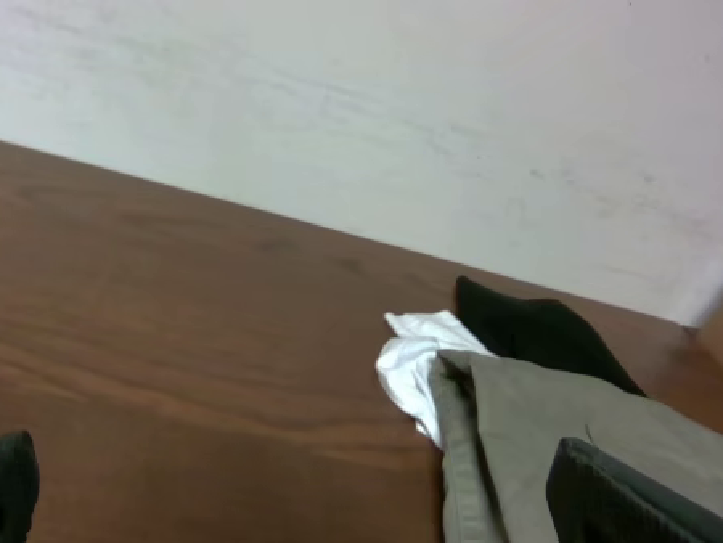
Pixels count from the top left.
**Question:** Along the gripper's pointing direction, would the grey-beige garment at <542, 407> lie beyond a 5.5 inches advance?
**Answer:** yes

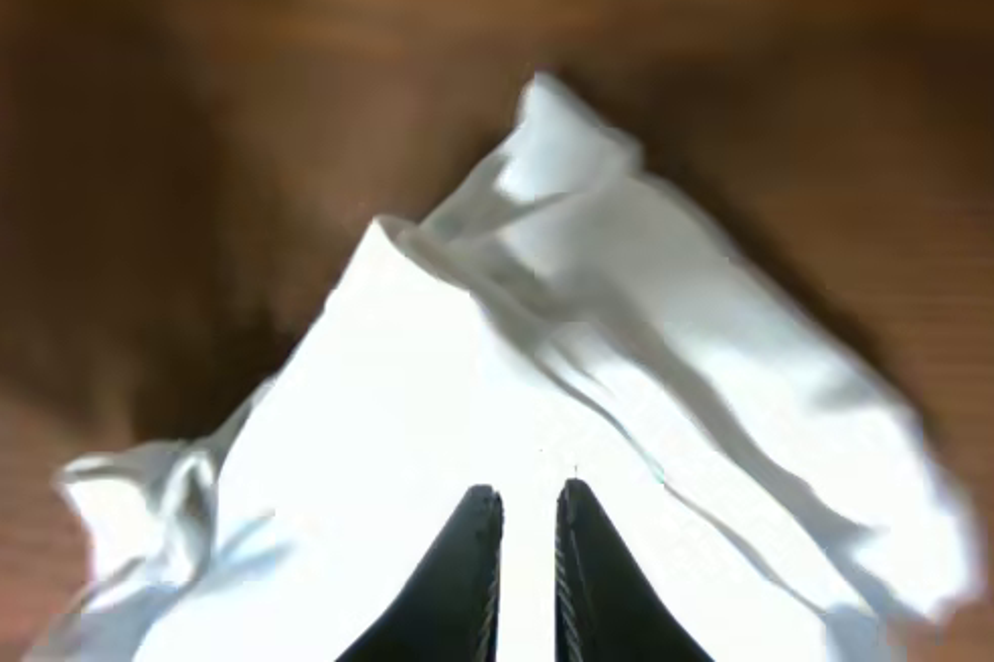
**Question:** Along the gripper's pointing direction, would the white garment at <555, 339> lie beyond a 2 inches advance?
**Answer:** yes

